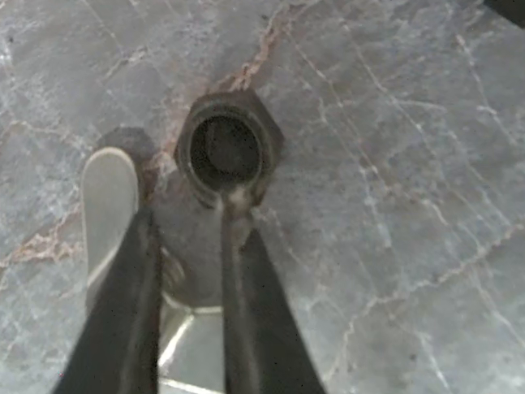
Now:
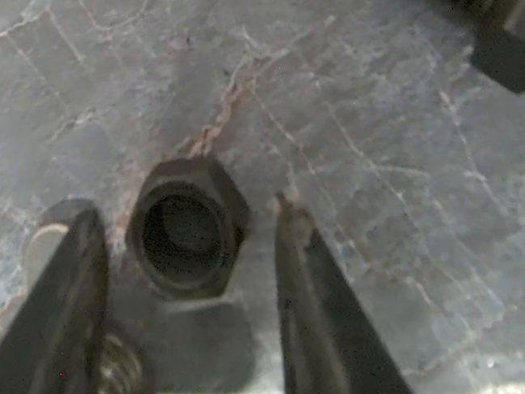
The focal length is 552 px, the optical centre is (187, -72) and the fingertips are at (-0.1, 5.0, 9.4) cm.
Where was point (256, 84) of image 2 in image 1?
[291, 27]
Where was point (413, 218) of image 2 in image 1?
[430, 146]
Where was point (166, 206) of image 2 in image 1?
[211, 128]
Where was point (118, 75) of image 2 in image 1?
[167, 19]
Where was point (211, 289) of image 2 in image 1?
[249, 201]
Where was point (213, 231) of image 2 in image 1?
[252, 151]
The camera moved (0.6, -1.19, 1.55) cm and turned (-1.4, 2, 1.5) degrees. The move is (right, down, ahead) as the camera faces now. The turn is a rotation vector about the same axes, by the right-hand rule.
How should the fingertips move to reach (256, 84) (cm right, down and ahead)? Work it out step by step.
Same point in image 1: (291, 27)
Lens distortion: small
Corrected for the turn = (291, 27) rotated by (1.4, -2, -1.5) degrees = (273, 10)
Shift in y = 10 - 84 = -74 px
Pixels from centre = 10 - (-72) = 82 px
Depth = (focal length * move down - pixels from centre * move ahead) / shift = (552 * (-1.19) - 82 * 1.55) / (-74) = (-656.88 - 127.1) / (-74) = -783.98 / (-74) = 10.6 cm
Right of the camera: about 1.3 cm
Down from the camera: about 2.8 cm
Offset = (right, down, depth) - fingertips = (1.3, 2.8, 10.6) - (-0.1, 5.0, 9.4) = (1.4, -2.2, 1.2) cm
Between the fingers? no
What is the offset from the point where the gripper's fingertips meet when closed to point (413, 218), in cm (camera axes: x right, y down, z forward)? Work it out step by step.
Same point in image 1: (430, 146)
Lens distortion: small
Corrected for the turn = (430, 146) rotated by (1.4, -2, -1.5) degrees = (411, 121)
Shift in y = 121 - 218 = -97 px
Pixels from centre = 121 - (-72) = 193 px
Depth = (focal length * move down - pixels from centre * move ahead) / shift = (552 * (-1.19) - 193 * 1.55) / (-97) = (-656.88 - 299.15) / (-97) = -956.03 / (-97) = 9.9 cm
Right of the camera: about 4.0 cm
Down from the camera: about 4.9 cm
Offset = (right, down, depth) - fingertips = (4.0, 4.9, 9.9) - (-0.1, 5.0, 9.4) = (4.1, -0.1, 0.5) cm
Between the fingers? maybe
